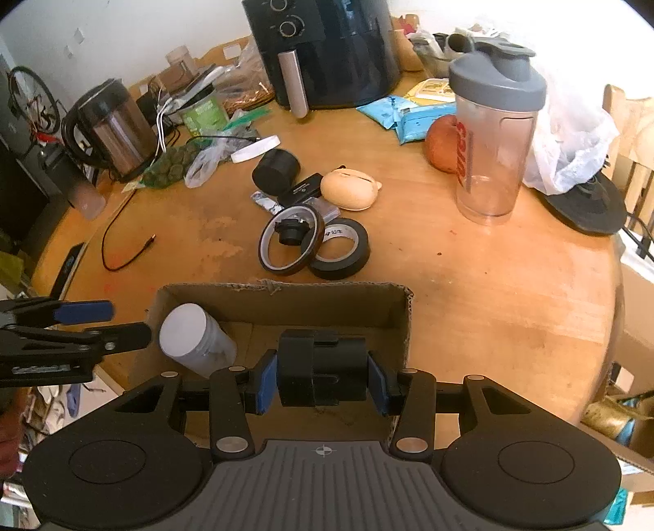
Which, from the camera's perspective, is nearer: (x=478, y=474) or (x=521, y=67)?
(x=478, y=474)

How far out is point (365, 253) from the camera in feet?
1.023

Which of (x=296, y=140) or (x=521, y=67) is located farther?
(x=296, y=140)

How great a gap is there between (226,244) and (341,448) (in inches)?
14.77

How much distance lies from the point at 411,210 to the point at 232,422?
33.2 centimetres

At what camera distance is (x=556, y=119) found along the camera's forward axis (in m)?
0.323

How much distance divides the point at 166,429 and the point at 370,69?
60.3cm

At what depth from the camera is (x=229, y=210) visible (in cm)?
43.4

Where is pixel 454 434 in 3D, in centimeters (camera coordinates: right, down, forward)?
(10.3, 11.8, 20.5)

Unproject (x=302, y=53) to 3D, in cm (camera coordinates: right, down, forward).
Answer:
(-3.7, -41.4, 43.5)

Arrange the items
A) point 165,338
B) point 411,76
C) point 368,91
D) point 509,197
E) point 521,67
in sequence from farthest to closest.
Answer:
point 411,76, point 368,91, point 509,197, point 165,338, point 521,67

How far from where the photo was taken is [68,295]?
460mm

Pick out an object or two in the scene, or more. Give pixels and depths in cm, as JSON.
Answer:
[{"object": "black block", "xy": [321, 374], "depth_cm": 11.8}]

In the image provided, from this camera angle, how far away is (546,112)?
32.5 centimetres

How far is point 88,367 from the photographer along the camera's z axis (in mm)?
130

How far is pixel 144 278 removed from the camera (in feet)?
1.336

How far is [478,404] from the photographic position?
7.0 cm

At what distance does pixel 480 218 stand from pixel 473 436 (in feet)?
1.009
